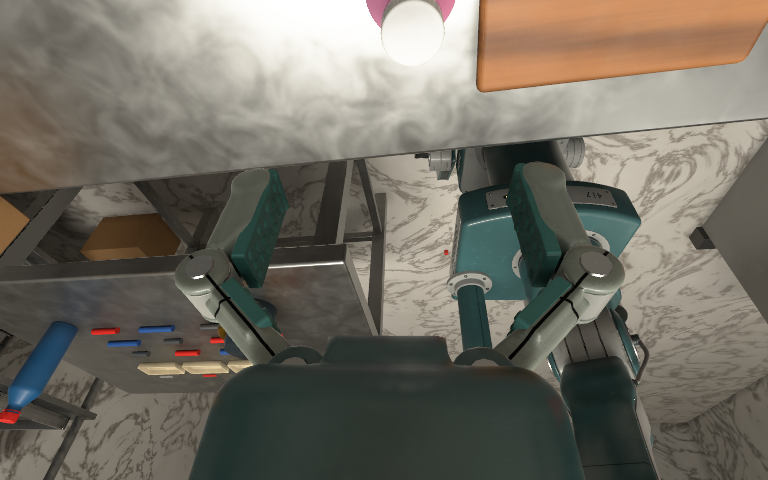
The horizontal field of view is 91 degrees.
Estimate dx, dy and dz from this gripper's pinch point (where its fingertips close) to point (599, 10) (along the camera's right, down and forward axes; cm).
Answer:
(18.2, -18.0, 20.7)

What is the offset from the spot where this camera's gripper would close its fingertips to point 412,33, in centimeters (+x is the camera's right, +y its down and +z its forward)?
(1.0, -8.2, 6.5)

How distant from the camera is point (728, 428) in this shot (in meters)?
3.624

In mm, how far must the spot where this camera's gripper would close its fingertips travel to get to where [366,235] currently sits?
1460

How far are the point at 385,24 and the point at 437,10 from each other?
2.5cm

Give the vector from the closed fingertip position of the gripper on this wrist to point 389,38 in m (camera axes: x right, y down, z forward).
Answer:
(-0.001, -0.081, 0.067)

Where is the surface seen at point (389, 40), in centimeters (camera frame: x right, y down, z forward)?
(0.3, -9.8, 18.6)

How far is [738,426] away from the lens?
3.498 metres

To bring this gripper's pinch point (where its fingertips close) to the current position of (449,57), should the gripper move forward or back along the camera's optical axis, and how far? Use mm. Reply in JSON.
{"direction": "forward", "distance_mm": 270}

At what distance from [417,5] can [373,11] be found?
0.061 metres

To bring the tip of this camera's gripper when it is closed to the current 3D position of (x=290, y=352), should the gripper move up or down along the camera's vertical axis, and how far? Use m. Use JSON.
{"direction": "down", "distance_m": 0.040}

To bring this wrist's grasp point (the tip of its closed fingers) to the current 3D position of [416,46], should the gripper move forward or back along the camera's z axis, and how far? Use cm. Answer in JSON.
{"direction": "forward", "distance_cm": 6.9}

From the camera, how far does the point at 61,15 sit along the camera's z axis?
37.0cm

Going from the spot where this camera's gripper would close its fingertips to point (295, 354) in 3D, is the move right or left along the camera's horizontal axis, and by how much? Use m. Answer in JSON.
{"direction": "left", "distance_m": 0.021}

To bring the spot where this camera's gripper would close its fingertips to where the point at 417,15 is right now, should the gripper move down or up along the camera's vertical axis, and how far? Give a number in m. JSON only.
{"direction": "up", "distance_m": 0.087}

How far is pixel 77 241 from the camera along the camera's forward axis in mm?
2068

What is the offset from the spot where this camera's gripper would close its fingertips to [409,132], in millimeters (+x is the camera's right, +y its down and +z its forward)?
(27, -112, 340)

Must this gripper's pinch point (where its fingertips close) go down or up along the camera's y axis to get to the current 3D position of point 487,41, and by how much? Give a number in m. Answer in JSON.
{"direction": "up", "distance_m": 0.165}

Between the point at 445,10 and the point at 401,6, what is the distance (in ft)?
0.187

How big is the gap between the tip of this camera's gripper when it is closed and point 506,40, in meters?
0.302
